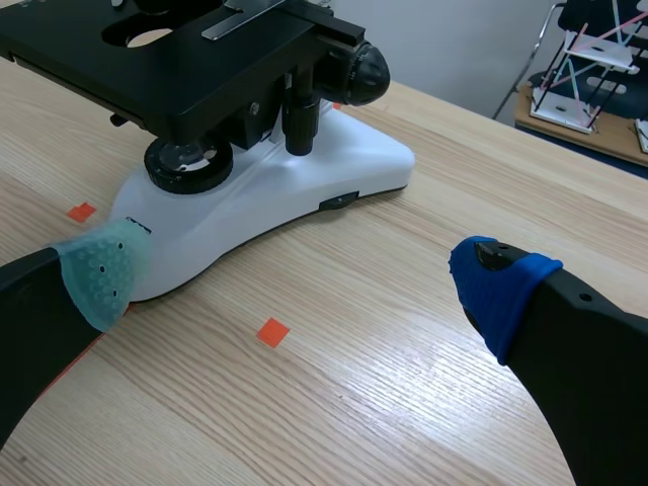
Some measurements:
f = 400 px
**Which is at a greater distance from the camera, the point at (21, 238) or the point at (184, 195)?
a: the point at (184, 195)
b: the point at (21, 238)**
b

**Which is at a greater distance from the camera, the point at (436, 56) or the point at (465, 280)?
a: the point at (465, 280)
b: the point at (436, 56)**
b

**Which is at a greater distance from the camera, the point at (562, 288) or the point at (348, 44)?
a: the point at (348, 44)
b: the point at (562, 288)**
a

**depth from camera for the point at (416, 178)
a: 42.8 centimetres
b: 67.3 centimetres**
a

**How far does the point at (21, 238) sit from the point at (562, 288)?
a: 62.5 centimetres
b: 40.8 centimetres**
b

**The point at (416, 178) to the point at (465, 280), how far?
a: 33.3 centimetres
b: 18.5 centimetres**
a

